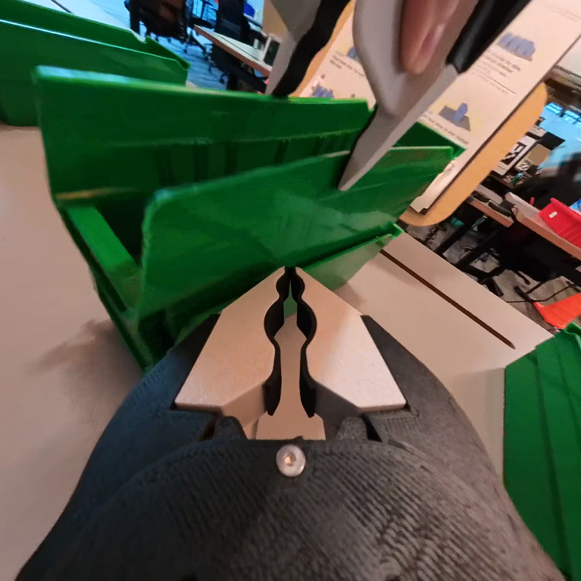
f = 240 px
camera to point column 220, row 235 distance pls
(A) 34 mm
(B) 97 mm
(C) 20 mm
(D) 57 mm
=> B
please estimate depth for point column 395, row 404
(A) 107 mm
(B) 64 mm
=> B
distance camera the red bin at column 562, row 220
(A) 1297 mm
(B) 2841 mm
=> A
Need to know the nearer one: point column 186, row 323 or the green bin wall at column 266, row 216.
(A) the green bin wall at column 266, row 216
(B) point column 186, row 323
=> A
